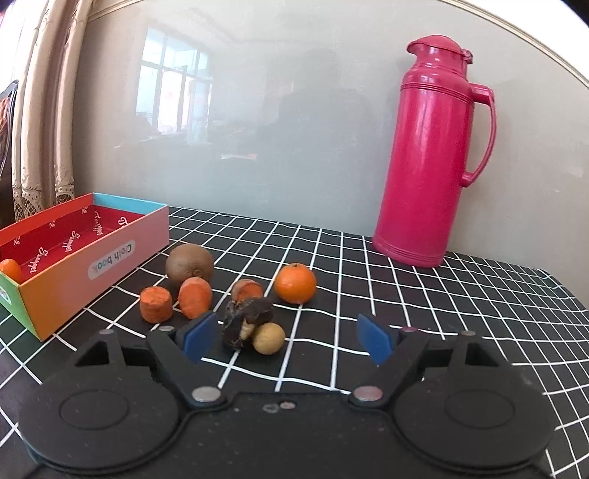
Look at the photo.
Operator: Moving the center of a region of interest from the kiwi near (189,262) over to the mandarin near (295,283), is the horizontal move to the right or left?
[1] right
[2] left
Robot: [1]
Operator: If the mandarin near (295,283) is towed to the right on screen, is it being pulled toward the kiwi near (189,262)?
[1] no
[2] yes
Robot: [1]
